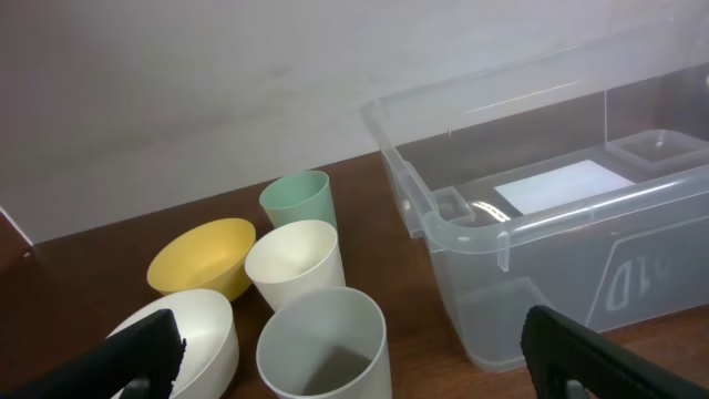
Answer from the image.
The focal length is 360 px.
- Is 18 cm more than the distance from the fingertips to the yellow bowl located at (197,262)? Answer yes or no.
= no
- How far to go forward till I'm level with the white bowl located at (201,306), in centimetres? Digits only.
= 18.0
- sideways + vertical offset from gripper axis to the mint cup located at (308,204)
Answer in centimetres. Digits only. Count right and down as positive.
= -4.5, 8.3
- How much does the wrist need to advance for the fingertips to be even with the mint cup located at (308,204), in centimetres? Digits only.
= 23.6
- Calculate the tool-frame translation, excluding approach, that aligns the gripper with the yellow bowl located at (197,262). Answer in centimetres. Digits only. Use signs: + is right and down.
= -18.9, 18.3
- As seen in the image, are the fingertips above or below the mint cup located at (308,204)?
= below
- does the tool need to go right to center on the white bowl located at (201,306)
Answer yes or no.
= no
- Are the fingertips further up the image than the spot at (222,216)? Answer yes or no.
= no
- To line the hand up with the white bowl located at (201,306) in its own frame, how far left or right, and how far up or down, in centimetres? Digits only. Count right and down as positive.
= -14.1, 15.8
